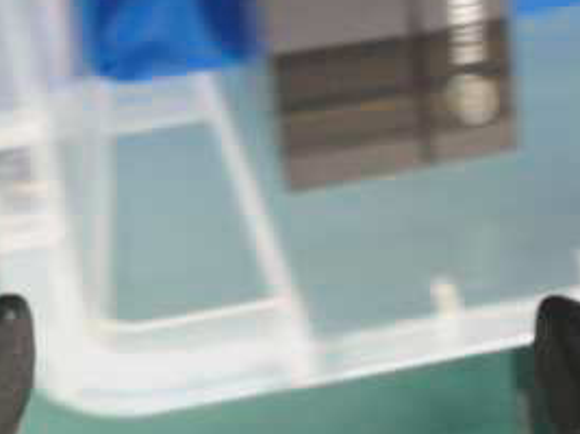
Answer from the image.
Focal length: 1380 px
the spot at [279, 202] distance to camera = 31.9 cm
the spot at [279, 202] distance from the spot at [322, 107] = 2.9 cm
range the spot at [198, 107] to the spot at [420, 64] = 8.9 cm
